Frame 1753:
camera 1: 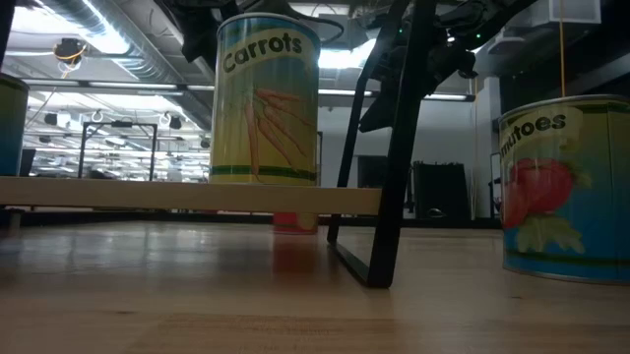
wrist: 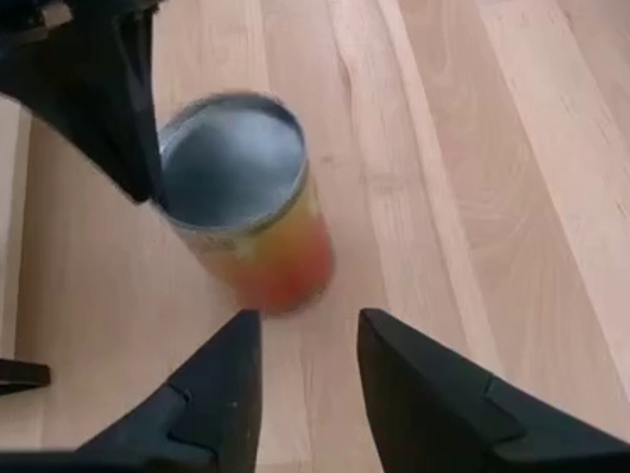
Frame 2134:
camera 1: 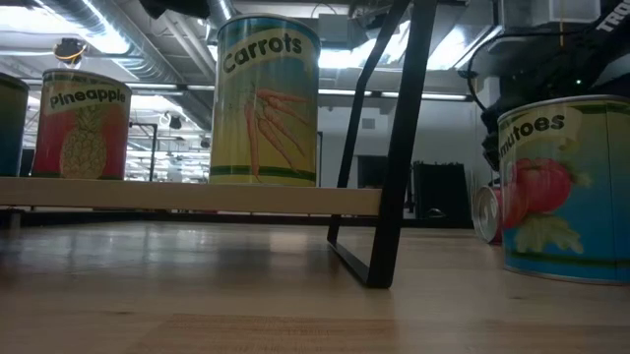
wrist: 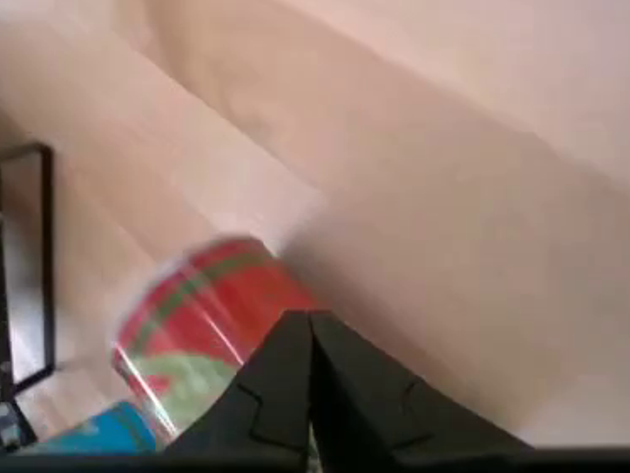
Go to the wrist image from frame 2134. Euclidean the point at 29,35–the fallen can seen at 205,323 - 24.9 centimetres
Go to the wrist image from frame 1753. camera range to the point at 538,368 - 26.0 centimetres
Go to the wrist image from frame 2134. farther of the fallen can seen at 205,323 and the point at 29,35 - the point at 29,35
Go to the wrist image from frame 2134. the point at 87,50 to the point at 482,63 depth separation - 12.6 centimetres
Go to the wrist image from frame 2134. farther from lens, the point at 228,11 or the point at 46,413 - the point at 46,413
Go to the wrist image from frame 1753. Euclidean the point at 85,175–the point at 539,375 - 28.7 centimetres
